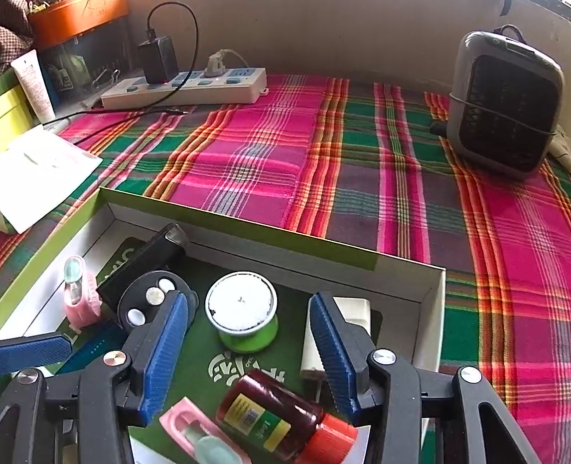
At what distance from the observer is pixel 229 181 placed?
25.8cm

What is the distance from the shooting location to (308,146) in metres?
0.291

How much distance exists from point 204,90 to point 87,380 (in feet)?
1.241

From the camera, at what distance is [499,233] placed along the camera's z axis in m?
0.209

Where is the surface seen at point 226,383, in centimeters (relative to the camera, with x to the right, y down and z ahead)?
(-2.9, 7.9, 14.5)

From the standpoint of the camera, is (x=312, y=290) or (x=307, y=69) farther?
(x=307, y=69)

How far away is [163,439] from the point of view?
12.1 cm

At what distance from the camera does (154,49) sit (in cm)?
34.5

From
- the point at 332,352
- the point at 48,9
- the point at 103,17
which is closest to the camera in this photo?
the point at 332,352

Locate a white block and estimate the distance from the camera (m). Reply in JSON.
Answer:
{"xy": [358, 309], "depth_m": 0.150}

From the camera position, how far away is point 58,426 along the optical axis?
0.180 ft

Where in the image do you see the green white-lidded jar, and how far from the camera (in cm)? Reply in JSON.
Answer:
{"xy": [244, 310], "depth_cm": 13.9}

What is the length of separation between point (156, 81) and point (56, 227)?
0.272 meters

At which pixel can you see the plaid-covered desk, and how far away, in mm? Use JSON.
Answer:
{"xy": [297, 167], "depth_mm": 267}

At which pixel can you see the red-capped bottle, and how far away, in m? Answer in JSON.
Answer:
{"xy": [287, 423], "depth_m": 0.104}

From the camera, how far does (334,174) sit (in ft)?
0.853

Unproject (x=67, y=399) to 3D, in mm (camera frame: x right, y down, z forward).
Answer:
(-55, 46, 57)

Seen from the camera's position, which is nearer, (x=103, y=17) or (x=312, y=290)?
(x=312, y=290)

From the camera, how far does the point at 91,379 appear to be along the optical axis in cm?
6.1

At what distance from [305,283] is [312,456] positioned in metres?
0.103

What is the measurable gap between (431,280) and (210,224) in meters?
0.134
